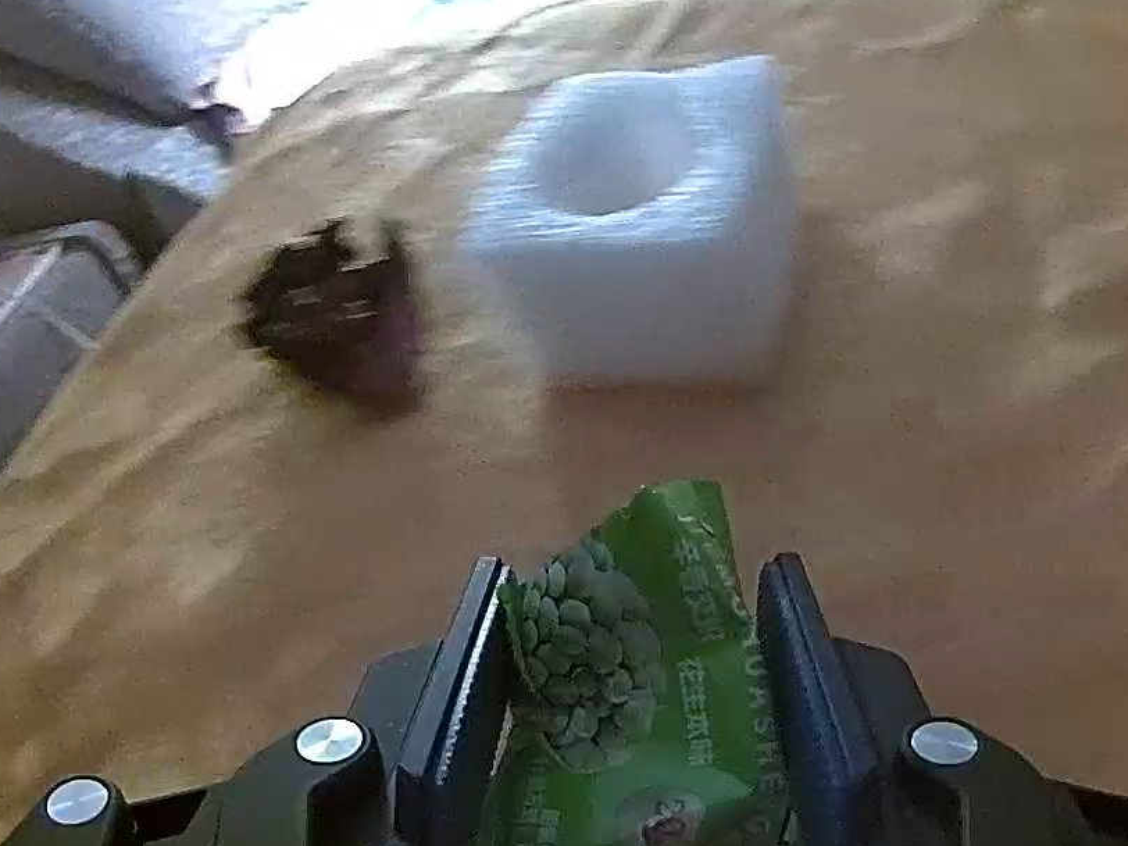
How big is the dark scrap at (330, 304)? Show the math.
True span ≈ 4.4 cm
Edge pixels: (330, 222), (330, 389)
Span in pixels = 389 − 222 = 167 px
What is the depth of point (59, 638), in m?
0.18
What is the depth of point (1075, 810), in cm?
7.0
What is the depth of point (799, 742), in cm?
8.3
